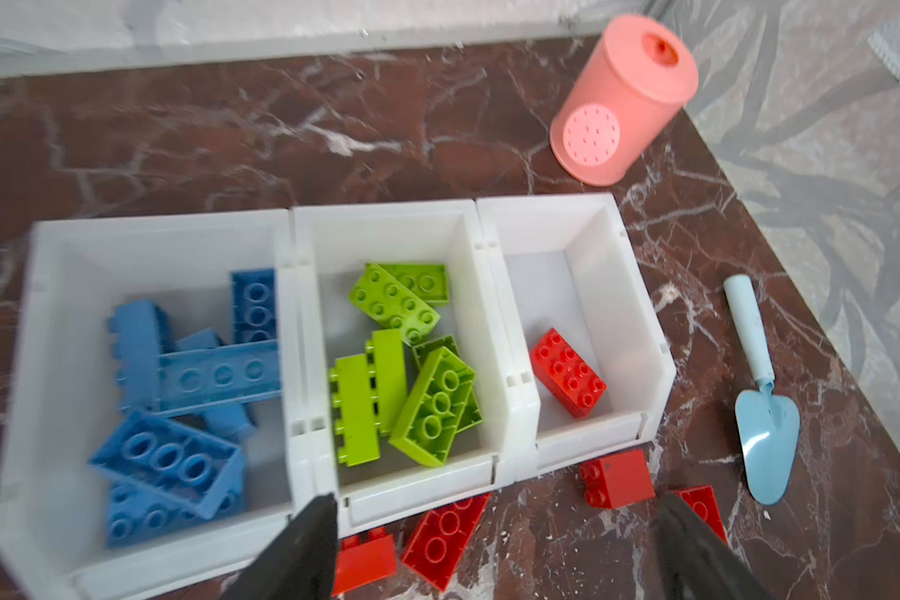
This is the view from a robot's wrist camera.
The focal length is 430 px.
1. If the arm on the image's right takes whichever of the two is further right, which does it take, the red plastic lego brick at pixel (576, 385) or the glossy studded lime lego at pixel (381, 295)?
The red plastic lego brick.
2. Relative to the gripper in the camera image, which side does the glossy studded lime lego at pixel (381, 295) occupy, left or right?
Left.
